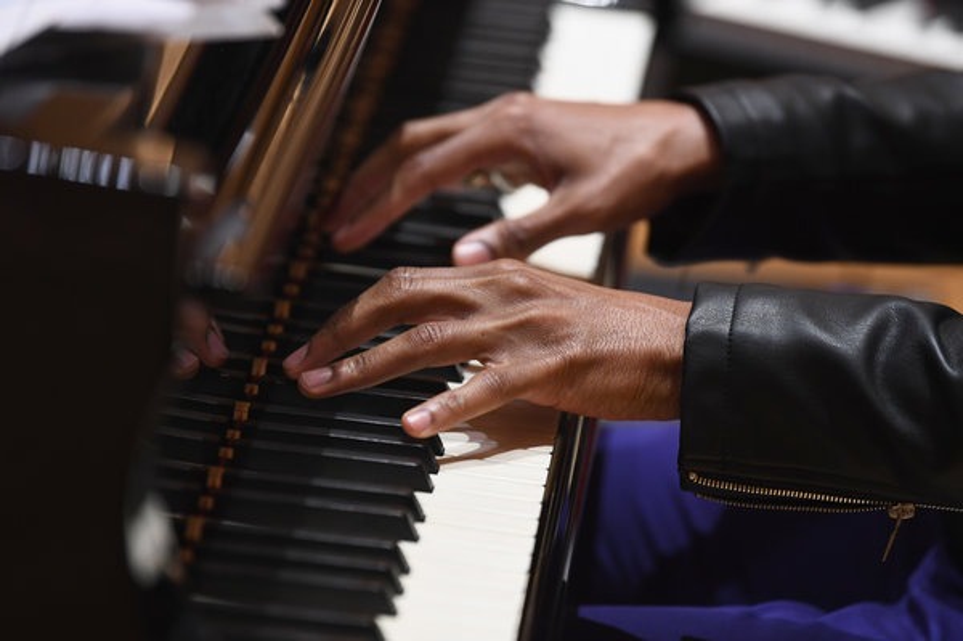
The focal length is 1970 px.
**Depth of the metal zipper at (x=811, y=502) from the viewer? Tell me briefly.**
I'd estimate 872 millimetres.

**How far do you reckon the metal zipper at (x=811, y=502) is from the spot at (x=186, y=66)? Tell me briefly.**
I get 335 millimetres.

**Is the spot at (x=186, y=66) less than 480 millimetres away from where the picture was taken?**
No.

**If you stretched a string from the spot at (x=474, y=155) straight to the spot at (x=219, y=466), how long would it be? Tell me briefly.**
Approximately 267 millimetres.

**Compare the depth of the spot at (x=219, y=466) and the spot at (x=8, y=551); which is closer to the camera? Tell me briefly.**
The spot at (x=8, y=551), by the look of it.

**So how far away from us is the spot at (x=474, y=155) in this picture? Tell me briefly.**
Estimated at 1008 millimetres.

